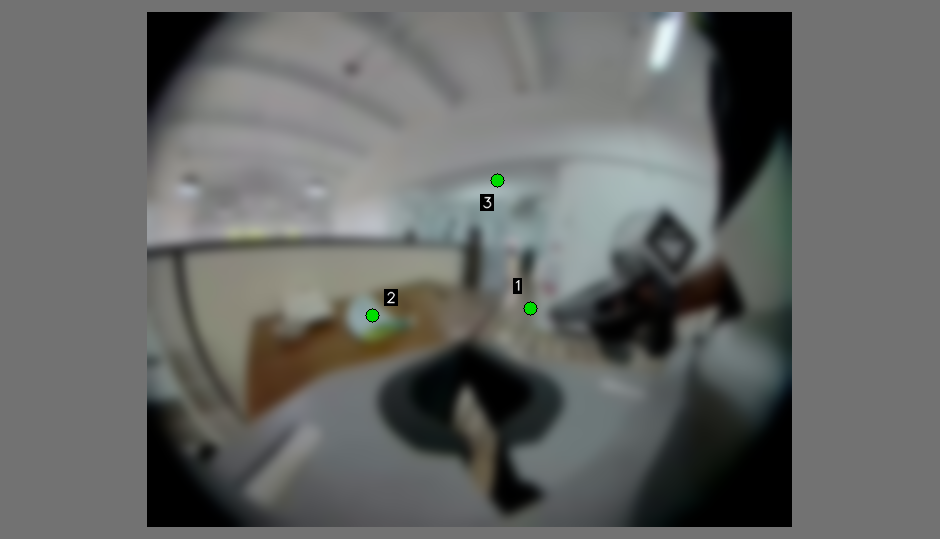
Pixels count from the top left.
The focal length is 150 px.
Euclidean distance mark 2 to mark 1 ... 8.6 feet
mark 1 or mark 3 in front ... Mark 1
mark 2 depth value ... 1.3 feet
